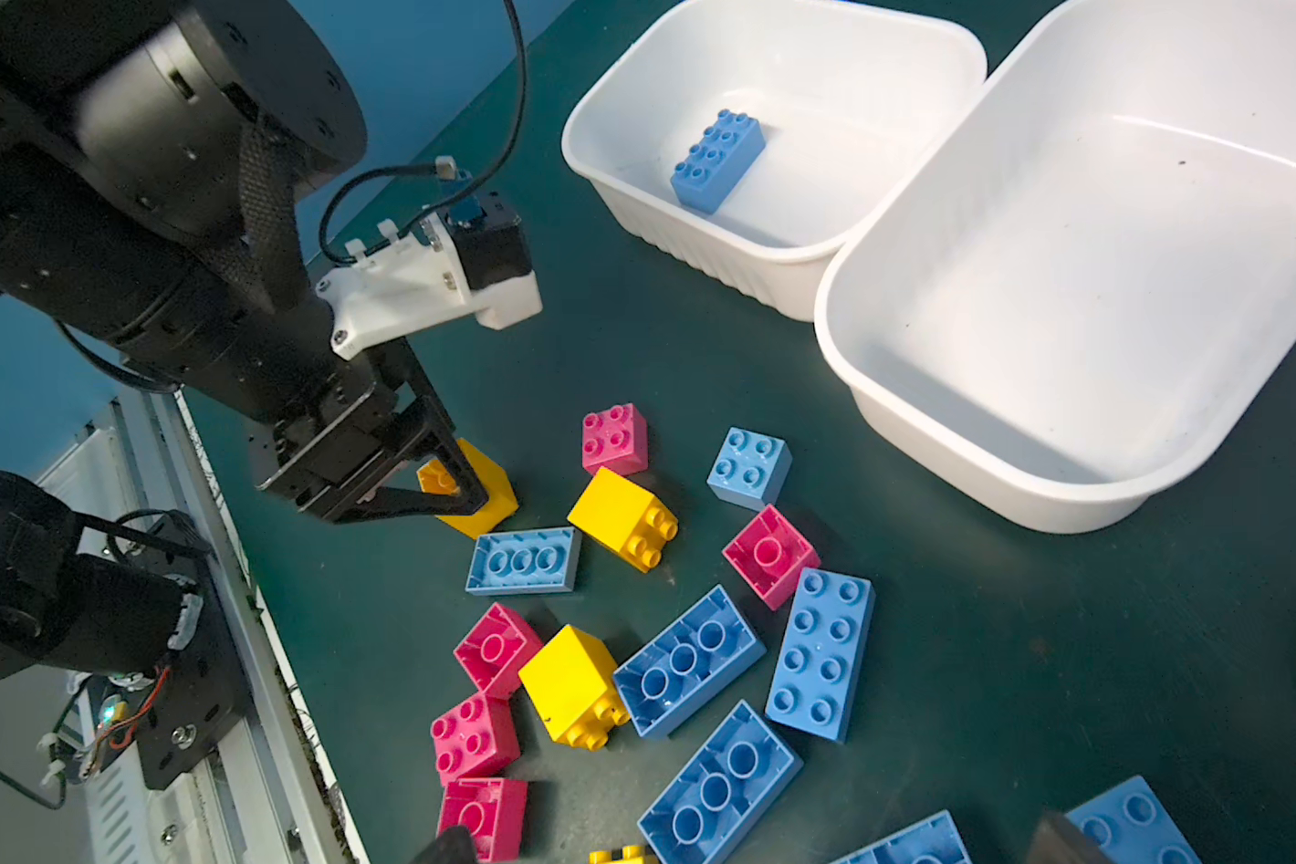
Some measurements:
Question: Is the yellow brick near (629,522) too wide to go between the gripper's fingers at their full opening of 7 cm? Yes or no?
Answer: no

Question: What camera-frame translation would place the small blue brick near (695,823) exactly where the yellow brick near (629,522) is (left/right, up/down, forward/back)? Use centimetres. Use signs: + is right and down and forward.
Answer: -3.7, -11.6, 5.0

